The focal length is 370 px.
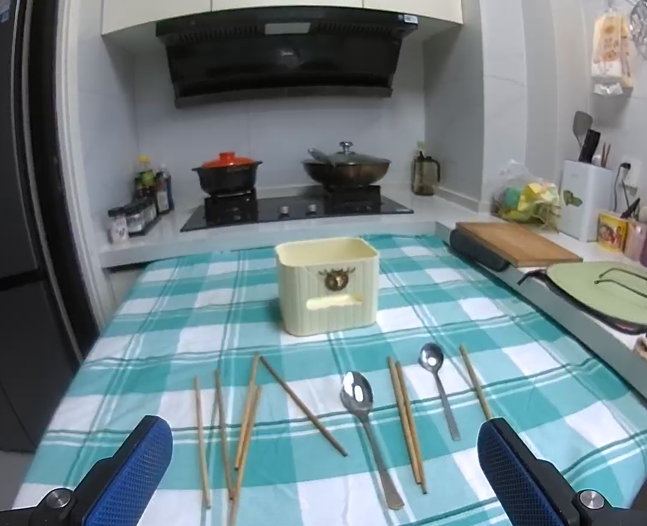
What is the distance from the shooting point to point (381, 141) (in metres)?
1.550

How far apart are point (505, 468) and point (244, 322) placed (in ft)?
1.951

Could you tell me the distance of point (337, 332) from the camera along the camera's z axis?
0.598m

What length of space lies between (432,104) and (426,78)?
132 millimetres

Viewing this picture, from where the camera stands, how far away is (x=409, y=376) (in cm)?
48.0

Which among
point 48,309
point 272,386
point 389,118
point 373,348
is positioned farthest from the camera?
point 389,118

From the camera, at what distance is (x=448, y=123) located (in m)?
1.332

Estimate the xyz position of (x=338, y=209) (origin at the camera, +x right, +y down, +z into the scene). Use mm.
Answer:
(49, -180, 1220)

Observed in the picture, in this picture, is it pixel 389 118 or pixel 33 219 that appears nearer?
pixel 33 219

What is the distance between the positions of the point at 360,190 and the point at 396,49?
605 mm

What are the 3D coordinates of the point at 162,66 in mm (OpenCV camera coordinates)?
(-658, -849, 1274)

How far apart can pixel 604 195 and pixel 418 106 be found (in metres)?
0.905

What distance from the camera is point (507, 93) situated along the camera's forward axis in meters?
1.068

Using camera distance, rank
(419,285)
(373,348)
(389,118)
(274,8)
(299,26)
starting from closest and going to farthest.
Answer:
(373,348) < (419,285) < (274,8) < (299,26) < (389,118)

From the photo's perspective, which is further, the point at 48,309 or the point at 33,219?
the point at 48,309

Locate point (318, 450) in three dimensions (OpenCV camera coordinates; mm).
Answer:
(-6, 201, 360)

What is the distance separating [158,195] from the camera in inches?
52.61

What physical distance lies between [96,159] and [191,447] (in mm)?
961

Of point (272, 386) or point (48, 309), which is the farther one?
point (48, 309)

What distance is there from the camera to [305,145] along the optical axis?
4.936 ft

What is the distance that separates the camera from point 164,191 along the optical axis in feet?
4.436

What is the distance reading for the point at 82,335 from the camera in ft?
3.057

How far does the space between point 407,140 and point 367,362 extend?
1300mm
